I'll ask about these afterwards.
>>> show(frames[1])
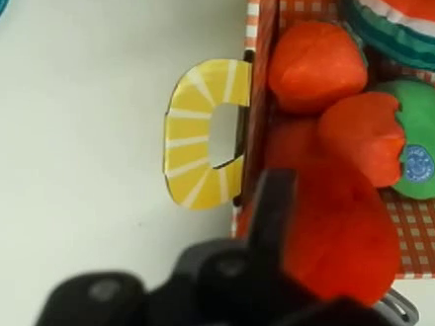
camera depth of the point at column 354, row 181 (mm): 371
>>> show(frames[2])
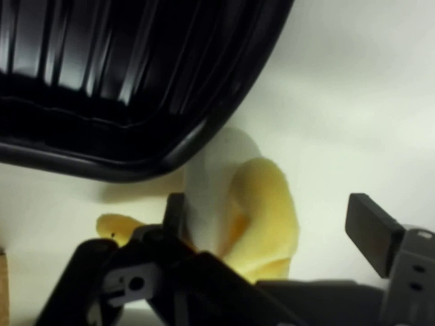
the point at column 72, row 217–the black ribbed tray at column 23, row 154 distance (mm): 72
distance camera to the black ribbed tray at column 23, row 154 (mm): 126
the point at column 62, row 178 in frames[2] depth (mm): 172
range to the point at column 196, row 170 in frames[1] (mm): 360
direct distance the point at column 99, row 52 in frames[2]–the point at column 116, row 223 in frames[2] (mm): 86
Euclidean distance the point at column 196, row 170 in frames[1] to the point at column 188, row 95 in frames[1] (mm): 41
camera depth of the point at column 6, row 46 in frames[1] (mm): 442
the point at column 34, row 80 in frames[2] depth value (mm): 139
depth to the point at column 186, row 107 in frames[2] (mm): 151
